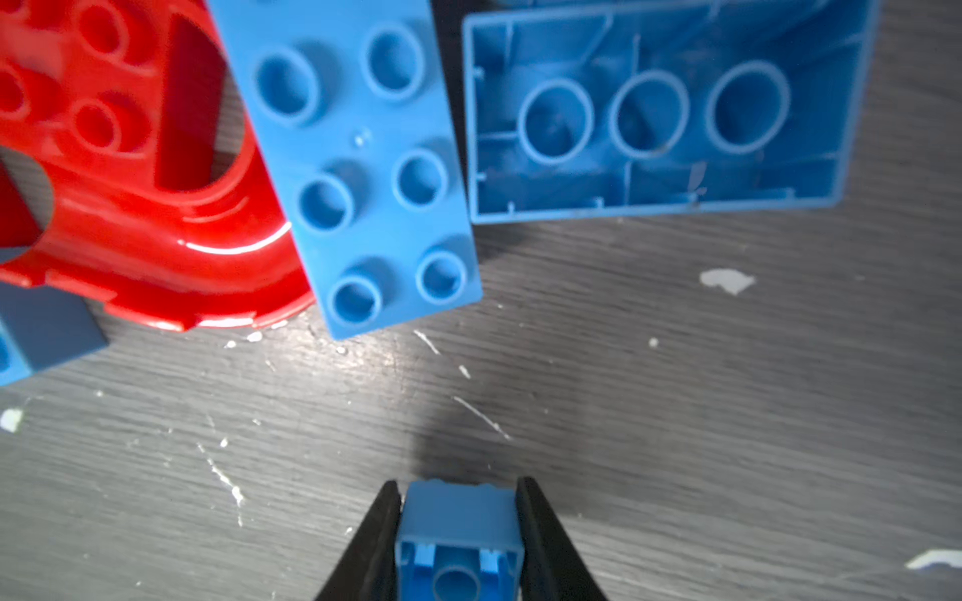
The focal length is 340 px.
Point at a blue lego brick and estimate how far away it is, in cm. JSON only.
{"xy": [335, 67], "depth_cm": 5.1}
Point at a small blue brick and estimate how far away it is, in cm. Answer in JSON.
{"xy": [459, 547], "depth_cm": 7.9}
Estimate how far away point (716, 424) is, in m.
0.093
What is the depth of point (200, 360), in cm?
10.3
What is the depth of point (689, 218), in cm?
8.2
